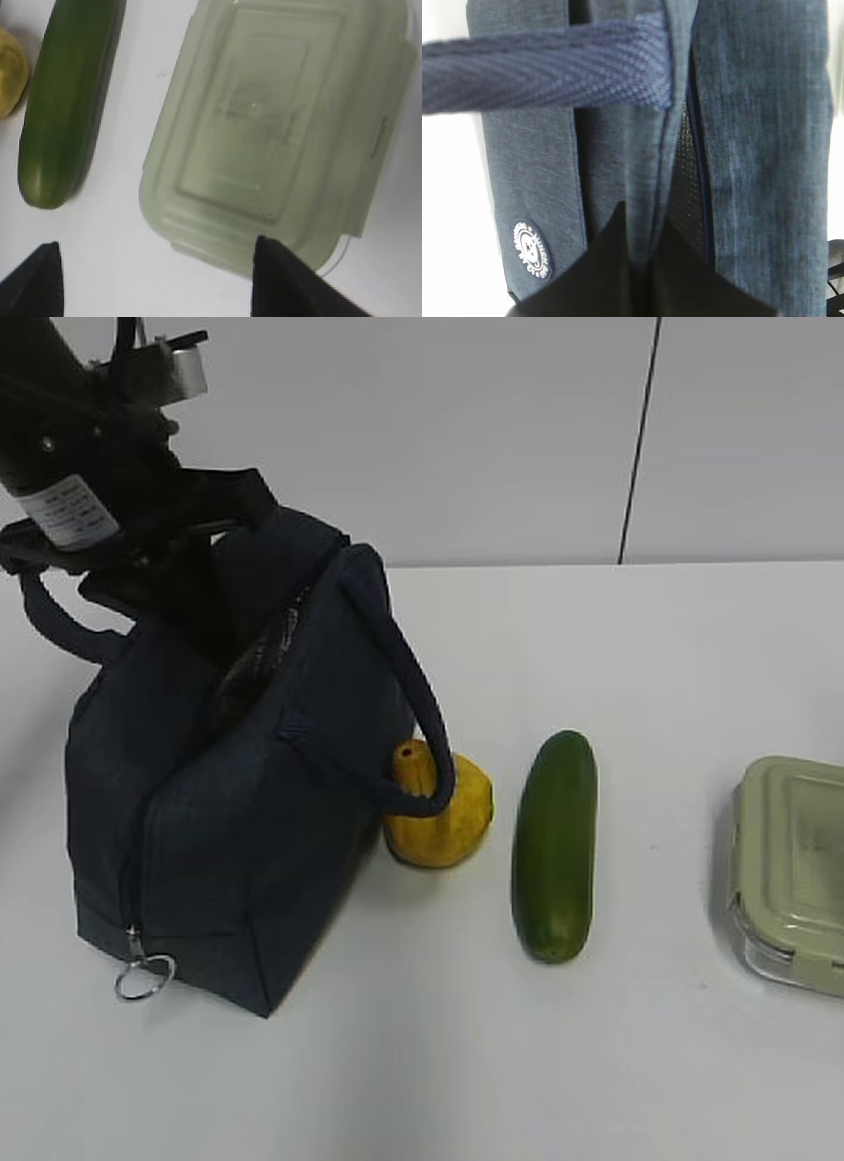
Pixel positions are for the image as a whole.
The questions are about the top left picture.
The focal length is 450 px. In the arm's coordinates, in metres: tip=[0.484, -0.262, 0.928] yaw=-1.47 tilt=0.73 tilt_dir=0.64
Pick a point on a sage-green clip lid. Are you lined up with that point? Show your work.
Sage-green clip lid: pixel (278, 121)
Going straight down, the gripper lands at: (235, 265)
Offset right in the image ≈ 0.022 m
Offset up in the image ≈ 0.063 m
Image right, in the arm's axes = (cos(yaw), sin(yaw)) = (cos(-1.47), sin(-1.47)) = (0.101, -0.995)
Image up, in the arm's axes = (-sin(yaw), cos(yaw)) = (0.995, 0.101)
Move = offset right × image right + offset up × image up = 0.022 × (0.101, -0.995) + 0.063 × (0.995, 0.101) = (0.065, -0.016) m
New position = tip + move = (0.484, -0.262) + (0.065, -0.016) = (0.549, -0.278) m
Length of the move = √(0.065² + (-0.016)²) = 0.067 m
Lined up (within 0.02 m)? 0.067 ≥ 0.02, so no
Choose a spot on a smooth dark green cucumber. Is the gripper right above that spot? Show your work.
Smooth dark green cucumber: pixel (68, 87)
Going straight down, the gripper lands at: (235, 265)
Offset right in the image ≈ -0.111 m
Offset up in the image ≈ 0.112 m
Image right, in the arm's axes = (cos(yaw), sin(yaw)) = (cos(-1.47), sin(-1.47)) = (0.101, -0.995)
Image up, in the arm's axes = (-sin(yaw), cos(yaw)) = (0.995, 0.101)
Move = offset right × image right + offset up × image up = -0.111 × (0.101, -0.995) + 0.112 × (0.995, 0.101) = (0.100, 0.122) m
New position = tip + move = (0.484, -0.262) + (0.100, 0.122) = (0.584, -0.140) m
Length of the move = √(0.100² + 0.122²) = 0.158 m
Lined up (within 0.02 m)? 0.158 ≥ 0.02, so no
